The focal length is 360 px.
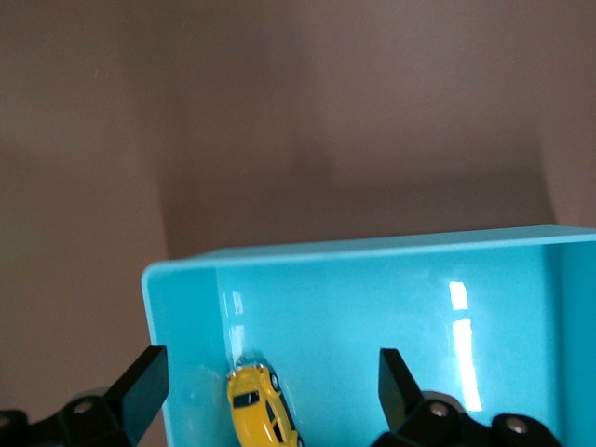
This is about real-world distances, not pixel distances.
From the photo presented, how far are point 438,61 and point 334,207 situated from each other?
145 millimetres

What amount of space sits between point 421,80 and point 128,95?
262 millimetres

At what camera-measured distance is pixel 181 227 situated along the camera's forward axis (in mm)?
342

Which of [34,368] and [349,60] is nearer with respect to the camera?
[349,60]

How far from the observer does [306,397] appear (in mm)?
343

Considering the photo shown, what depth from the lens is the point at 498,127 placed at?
289mm

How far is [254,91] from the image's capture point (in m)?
0.315

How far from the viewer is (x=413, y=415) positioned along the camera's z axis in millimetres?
102

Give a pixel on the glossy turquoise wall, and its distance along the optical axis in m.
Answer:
(372, 308), 0.322 m

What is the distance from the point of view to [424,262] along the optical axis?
0.310 metres

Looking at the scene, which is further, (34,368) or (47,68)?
(34,368)

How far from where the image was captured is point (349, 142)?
30.8cm

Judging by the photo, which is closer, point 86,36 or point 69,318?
point 86,36

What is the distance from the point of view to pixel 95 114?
34.2 cm

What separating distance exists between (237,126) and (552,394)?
35.9cm

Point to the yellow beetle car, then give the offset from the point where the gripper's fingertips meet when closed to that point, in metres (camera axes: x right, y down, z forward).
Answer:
(262, 417), offset (-0.023, 0.113, 0.156)

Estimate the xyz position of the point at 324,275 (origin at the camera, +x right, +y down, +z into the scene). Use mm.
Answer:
(22, 45, 325)

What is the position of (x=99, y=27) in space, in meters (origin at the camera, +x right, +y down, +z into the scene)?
(-0.186, -0.183, 0.330)

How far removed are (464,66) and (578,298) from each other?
202 mm
